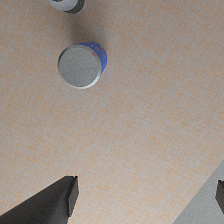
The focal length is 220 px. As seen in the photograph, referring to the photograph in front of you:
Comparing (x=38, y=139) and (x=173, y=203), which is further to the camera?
(x=173, y=203)

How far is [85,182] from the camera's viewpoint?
1.806 feet

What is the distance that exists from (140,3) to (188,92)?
0.20 metres

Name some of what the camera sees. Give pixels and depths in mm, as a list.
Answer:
- can [82, 64]: 332 mm

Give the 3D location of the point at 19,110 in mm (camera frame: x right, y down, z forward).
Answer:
(-200, -4, 495)

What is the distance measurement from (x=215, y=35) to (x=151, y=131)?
0.769 feet

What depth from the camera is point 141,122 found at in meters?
0.49

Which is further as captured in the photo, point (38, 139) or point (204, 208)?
point (204, 208)

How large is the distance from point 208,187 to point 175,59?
1493mm

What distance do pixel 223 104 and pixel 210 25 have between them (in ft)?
0.54

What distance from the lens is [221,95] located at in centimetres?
45.7

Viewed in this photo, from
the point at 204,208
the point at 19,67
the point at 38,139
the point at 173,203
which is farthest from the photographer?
the point at 204,208

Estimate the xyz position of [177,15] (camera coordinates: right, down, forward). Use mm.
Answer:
(123, -181, 412)

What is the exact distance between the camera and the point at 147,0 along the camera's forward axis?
0.41 m

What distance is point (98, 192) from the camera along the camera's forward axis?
55.8cm

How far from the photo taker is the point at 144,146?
0.51 metres

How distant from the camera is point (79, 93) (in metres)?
0.47

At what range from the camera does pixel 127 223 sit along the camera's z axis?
587 millimetres
